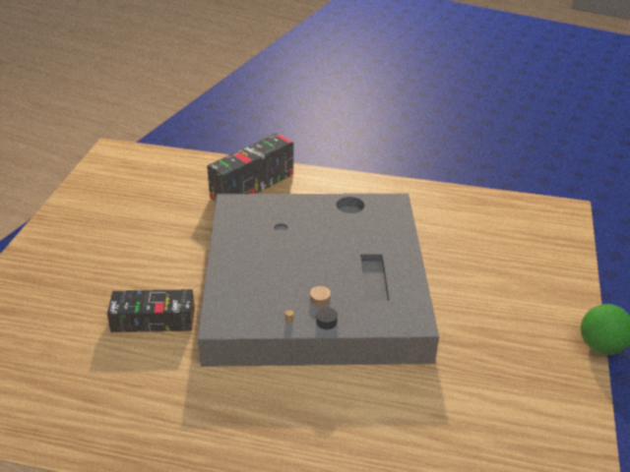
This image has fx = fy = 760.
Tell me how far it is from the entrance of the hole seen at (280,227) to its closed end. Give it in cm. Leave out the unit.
0.3

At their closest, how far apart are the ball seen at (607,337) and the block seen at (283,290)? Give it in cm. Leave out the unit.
12.5

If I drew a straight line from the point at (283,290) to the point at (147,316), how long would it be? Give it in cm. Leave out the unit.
11.9

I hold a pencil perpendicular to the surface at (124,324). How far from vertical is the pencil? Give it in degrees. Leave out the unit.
90

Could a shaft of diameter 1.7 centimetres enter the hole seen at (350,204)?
yes

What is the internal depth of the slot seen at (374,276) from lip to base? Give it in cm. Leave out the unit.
0.9

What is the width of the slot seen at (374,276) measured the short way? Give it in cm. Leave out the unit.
2.1

